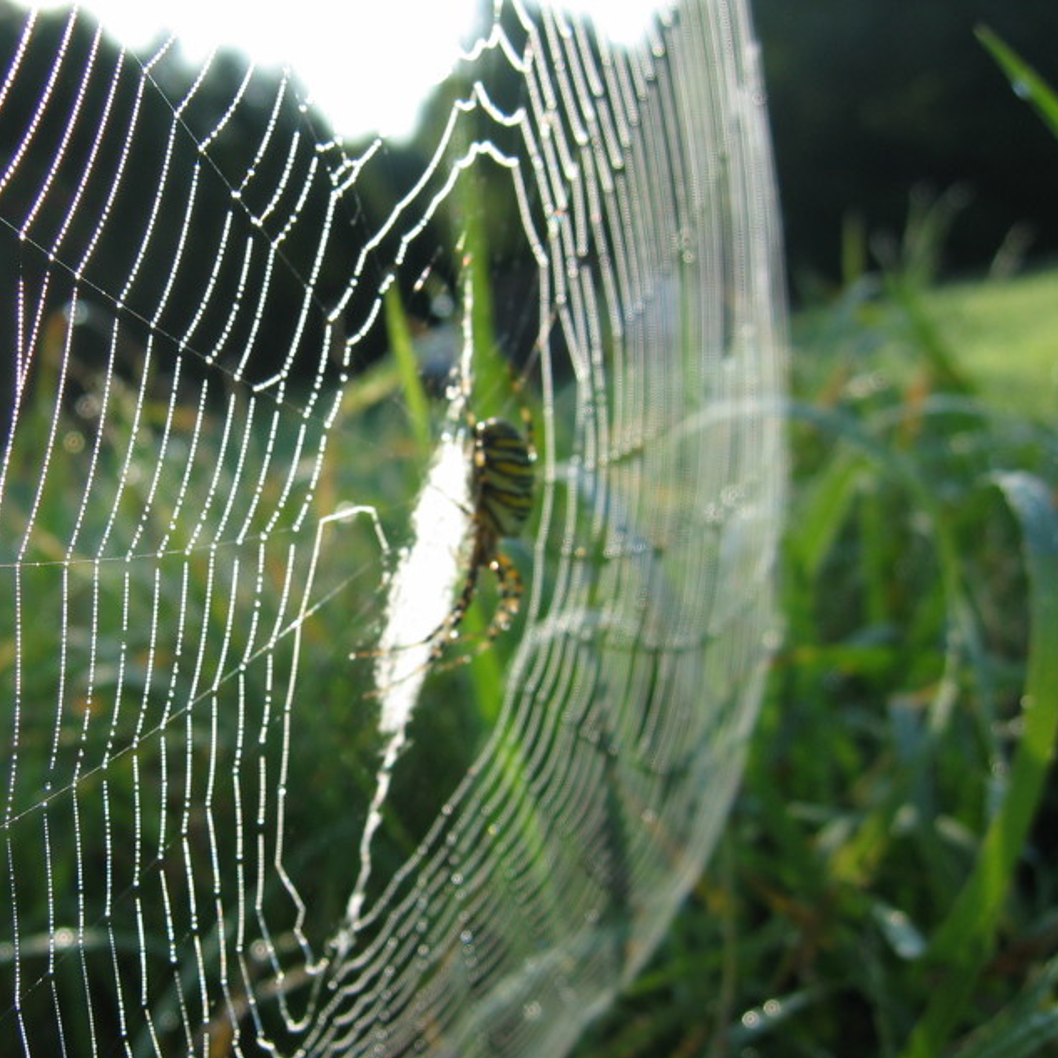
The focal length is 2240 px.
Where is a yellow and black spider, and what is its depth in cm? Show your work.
Position in the image: (495, 522)
Endpoints: (477, 651), (508, 423)
Apparent size = √((508 − 477)² + (651 − 423)²) = 230 px
Physical size ≈ 3.1 cm
Distance from the camera = focal length × physical size ÷ apparent size = 2240 × 3.1 ÷ 230 = 30.2 cm
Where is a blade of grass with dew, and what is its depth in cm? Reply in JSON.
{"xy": [1017, 803], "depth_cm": 36.1}
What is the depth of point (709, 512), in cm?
45.1
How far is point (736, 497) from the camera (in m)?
0.46
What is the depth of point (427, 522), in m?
0.32
